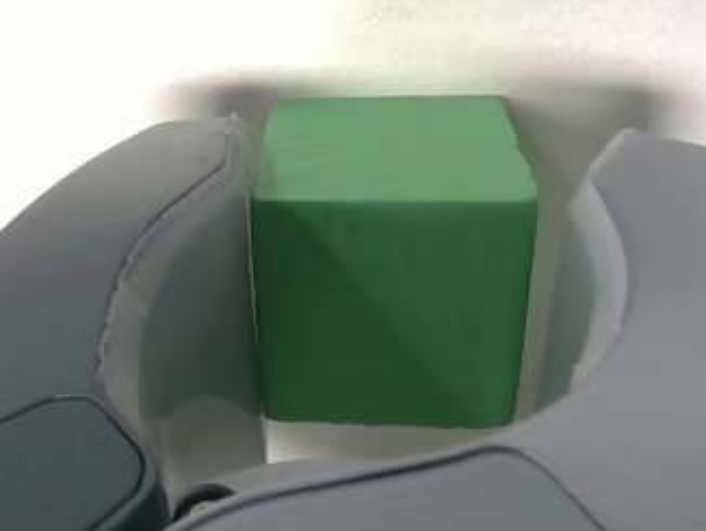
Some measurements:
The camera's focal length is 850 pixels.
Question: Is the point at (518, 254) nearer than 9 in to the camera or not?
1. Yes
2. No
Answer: 1.

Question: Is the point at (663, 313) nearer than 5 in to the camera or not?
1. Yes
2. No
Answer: 1.

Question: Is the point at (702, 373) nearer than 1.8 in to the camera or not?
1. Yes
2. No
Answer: 2.

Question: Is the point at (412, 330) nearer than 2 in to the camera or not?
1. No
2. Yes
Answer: 1.

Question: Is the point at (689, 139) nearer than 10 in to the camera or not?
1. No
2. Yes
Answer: 2.

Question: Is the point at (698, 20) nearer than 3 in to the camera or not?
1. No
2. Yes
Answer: 1.

